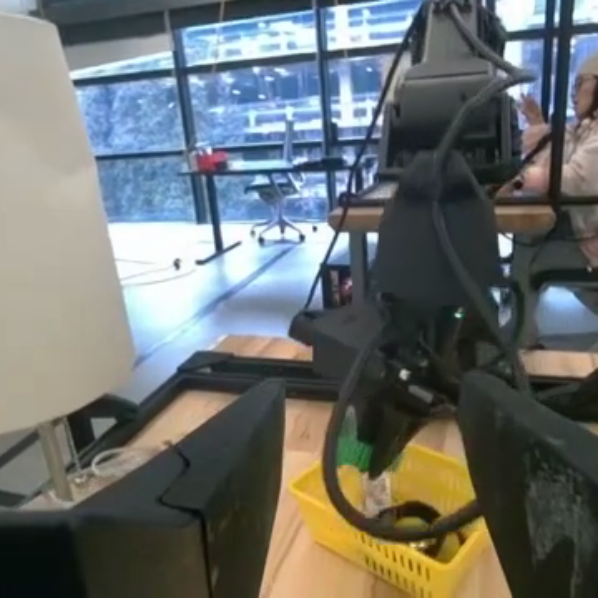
Project the fingertip-to-yellow bin at 431,479 vector onto the approach axis: how long is it?
Answer:
About 309 millimeters
Figure out whether the yellow bin at 431,479 lies left or right of the hand.
Answer:
Right
Which way, up or down in the wrist camera picture, should the jaws move so they point straight at the yellow bin at 431,479?
Answer:
Down
